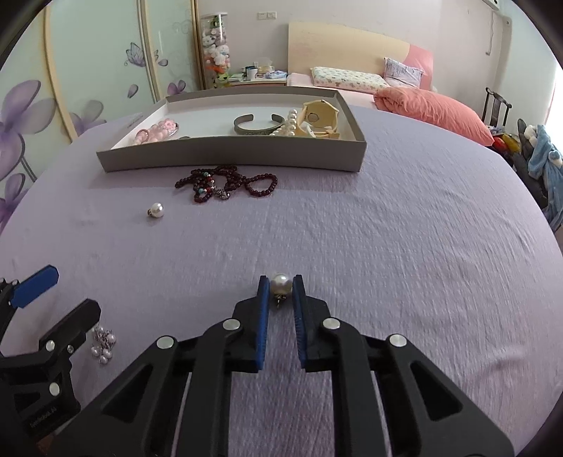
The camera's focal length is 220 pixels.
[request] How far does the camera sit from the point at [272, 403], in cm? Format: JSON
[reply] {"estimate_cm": 8.3}
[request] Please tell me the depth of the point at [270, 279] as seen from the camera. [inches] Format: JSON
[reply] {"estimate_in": 5.1}
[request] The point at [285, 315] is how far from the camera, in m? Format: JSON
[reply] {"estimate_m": 0.115}
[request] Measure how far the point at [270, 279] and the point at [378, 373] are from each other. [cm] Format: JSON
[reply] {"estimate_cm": 8.4}
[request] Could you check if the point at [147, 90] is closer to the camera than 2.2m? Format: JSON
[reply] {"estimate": true}
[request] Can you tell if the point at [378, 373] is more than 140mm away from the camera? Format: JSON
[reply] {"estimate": false}
